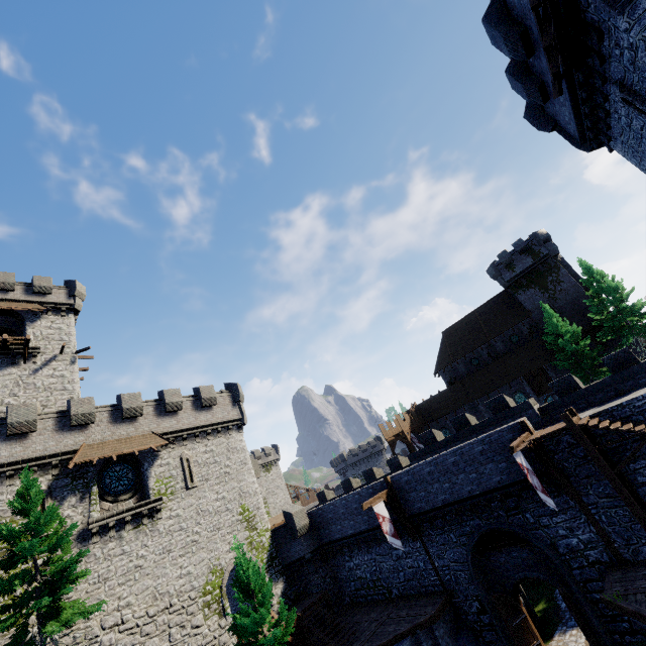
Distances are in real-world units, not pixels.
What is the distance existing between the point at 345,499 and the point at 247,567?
33.0 ft

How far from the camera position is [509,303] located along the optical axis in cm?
4456

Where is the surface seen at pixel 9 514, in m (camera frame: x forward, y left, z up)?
(17.67, 17.15, -10.47)

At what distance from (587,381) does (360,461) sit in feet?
173

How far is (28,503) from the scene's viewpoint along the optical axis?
16.0 meters

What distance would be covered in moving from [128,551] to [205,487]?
232 inches

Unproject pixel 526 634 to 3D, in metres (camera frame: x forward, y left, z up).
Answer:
(17.44, -10.98, -16.81)

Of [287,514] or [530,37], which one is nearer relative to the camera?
[530,37]

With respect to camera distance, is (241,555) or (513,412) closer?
(241,555)

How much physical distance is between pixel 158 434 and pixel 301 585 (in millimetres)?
15907

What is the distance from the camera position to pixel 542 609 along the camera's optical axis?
21266 millimetres

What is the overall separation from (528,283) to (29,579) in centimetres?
5125

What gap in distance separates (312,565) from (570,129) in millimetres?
31880

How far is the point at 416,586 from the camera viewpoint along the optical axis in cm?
2131

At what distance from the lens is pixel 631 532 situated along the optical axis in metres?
14.6

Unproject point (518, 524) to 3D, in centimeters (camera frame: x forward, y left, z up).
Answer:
(1758, -1063, -1096)

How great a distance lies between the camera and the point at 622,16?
24.6 feet

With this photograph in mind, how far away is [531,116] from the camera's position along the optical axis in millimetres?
16078

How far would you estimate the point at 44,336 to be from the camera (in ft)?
94.3

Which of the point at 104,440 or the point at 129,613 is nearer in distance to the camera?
the point at 129,613

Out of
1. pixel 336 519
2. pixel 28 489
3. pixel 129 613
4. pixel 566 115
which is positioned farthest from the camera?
pixel 336 519

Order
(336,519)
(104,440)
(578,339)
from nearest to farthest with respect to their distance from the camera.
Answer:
1. (104,440)
2. (336,519)
3. (578,339)

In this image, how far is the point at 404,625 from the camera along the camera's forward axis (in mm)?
18297
